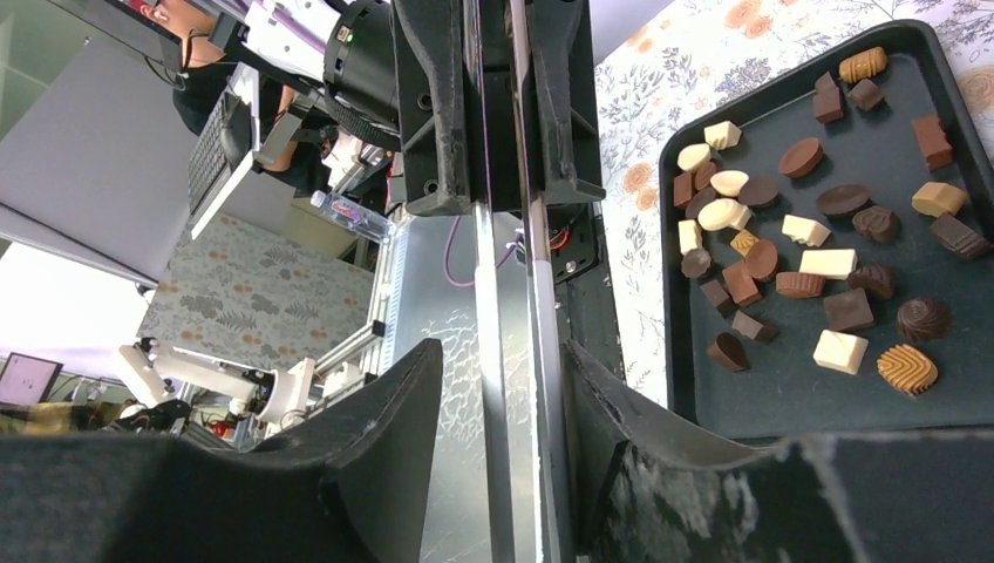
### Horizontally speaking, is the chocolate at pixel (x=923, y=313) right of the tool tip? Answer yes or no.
yes

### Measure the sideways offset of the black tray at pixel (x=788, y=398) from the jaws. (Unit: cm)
right 22.0cm

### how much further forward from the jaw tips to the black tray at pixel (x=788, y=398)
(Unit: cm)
10.1cm

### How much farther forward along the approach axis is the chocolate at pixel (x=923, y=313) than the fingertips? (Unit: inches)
4.6in

